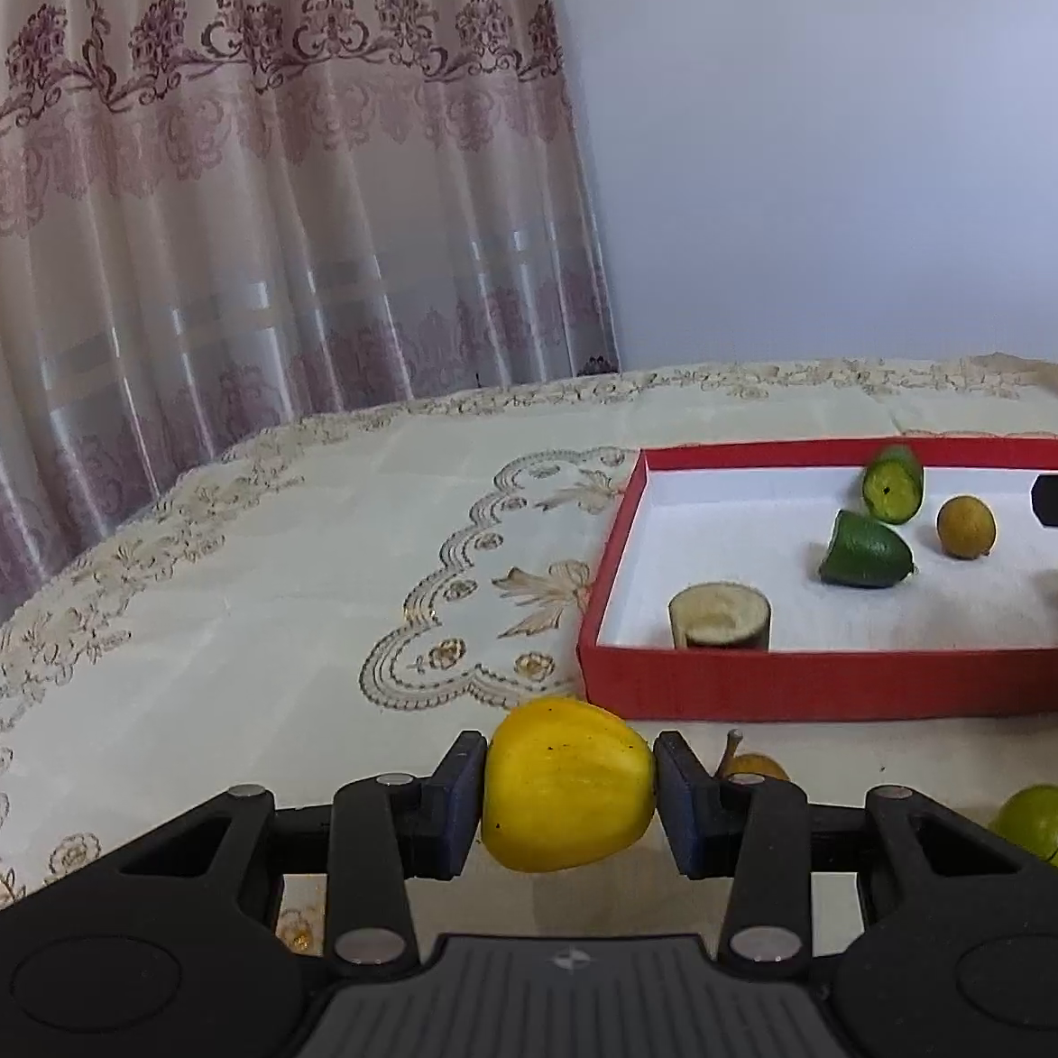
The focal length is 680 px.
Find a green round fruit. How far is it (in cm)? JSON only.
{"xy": [1045, 830], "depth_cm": 13.3}
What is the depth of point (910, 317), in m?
1.070
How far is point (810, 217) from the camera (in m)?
1.058
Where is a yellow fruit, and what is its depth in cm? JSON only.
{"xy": [567, 798], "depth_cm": 12.9}
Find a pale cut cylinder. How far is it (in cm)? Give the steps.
Pixel: (721, 618)
Opposite edges: (669, 614), (770, 617)
Apparent span = √((770 − 669)² + (617 − 614)²) = 101 px
Physical span ≈ 3.5 cm
Distance = focal length × physical span ÷ apparent span = 680 × 3.5 ÷ 101 = 23.6 cm
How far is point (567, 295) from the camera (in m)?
1.322
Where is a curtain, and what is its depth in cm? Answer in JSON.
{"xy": [170, 212], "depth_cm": 69.8}
